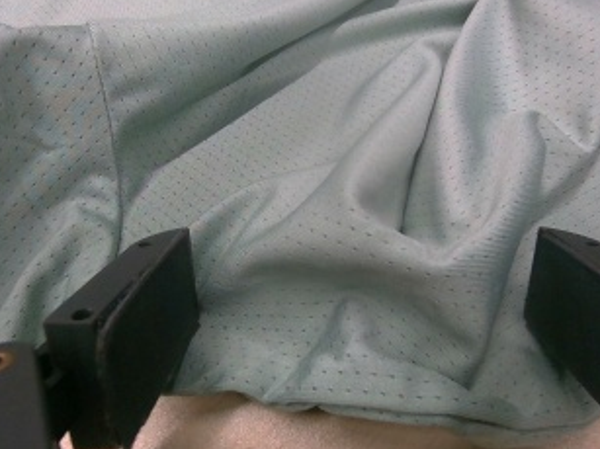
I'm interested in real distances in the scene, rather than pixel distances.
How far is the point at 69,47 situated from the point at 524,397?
0.420 feet

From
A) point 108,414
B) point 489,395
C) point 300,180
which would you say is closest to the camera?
point 108,414

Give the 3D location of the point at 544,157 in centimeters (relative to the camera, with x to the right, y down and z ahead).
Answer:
(6.2, -1.7, 10.4)

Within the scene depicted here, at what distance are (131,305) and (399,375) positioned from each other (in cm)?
5.3

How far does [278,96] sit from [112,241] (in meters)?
0.063

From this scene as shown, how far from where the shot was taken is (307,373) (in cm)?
8.6

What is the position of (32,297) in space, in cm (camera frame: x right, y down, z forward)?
(-6.3, 1.7, 10.2)

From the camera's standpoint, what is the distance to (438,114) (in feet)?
0.375

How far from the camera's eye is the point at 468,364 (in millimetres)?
87

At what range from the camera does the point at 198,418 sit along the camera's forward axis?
88 mm

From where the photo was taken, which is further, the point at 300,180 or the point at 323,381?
the point at 300,180

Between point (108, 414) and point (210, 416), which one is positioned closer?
point (108, 414)

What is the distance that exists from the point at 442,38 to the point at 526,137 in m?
0.051

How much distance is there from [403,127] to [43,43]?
0.088m

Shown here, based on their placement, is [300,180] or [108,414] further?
[300,180]

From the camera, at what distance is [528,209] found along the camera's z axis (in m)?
0.098

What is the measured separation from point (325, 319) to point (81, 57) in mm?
87

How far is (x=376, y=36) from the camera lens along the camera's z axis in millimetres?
147

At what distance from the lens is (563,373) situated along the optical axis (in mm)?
85

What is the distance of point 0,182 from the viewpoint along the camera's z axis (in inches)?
4.27

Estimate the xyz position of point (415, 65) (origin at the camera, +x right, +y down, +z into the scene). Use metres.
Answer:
(0.036, -0.049, 0.129)

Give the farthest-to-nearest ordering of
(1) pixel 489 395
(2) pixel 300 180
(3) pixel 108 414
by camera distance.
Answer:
(2) pixel 300 180
(1) pixel 489 395
(3) pixel 108 414

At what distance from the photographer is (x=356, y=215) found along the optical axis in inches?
3.62
